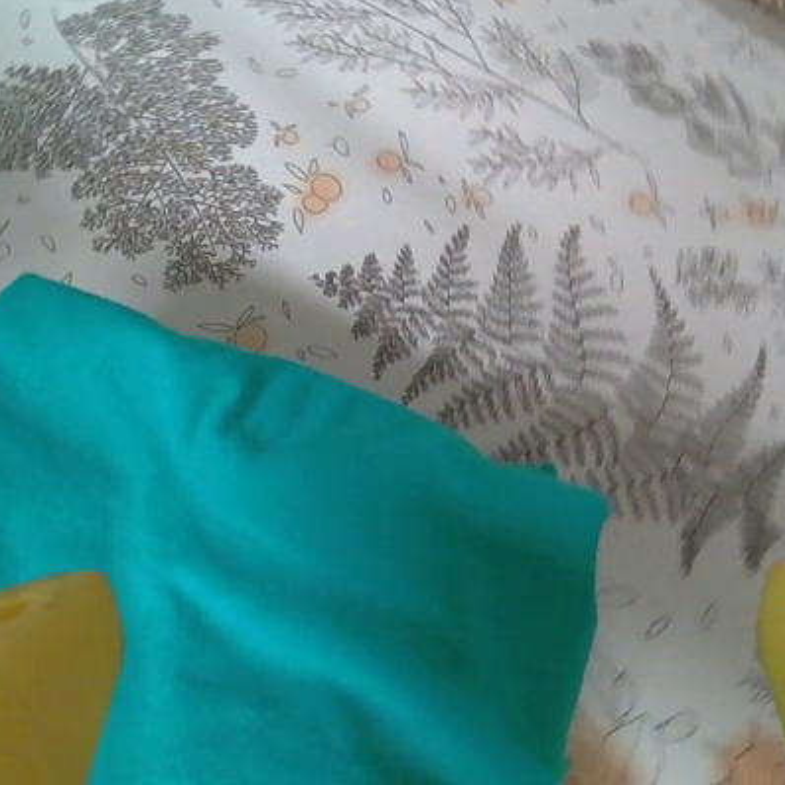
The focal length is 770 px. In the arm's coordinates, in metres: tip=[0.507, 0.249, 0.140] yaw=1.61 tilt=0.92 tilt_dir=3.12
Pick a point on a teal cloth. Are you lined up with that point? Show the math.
Teal cloth: pixel (357, 598)
Where the gripper would land, going straight down: (403, 663)
Error right in the image ≈ -0.012 m
Error up in the image ≈ 0.010 m
Image right, in the arm's axes = (cos(yaw), sin(yaw)) = (cos(1.61), sin(1.61)) = (-0.039, 0.999)
Image up, in the arm's axes = (-sin(yaw), cos(yaw)) = (-0.999, -0.039)
Move = error right · image right + error up · image up = -0.012 · (-0.039, 0.999) + 0.010 · (-0.999, -0.039) = (-0.010, -0.012) m
Goal = tip + move = (0.507, 0.249) + (-0.010, -0.012) = (0.497, 0.237) m
Length of the move = √((-0.010)² + (-0.012)²) = 0.016 m
Lined up (within 0.02 m)? 0.016 < 0.02, so yes
